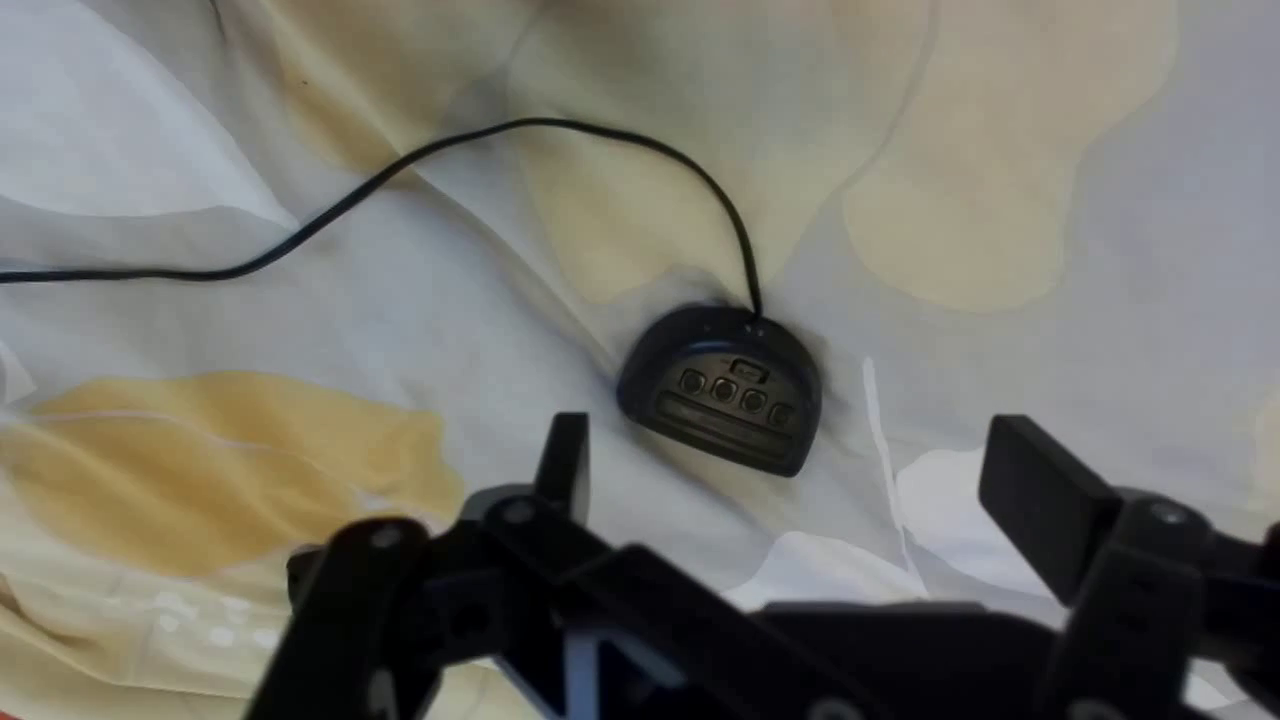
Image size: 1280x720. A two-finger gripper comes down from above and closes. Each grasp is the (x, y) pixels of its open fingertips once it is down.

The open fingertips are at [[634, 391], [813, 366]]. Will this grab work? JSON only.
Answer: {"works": false, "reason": "too_narrow"}

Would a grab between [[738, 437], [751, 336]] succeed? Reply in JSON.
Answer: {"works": false, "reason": "too_narrow"}

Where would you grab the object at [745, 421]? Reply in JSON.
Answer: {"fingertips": [[695, 452], [760, 301]]}

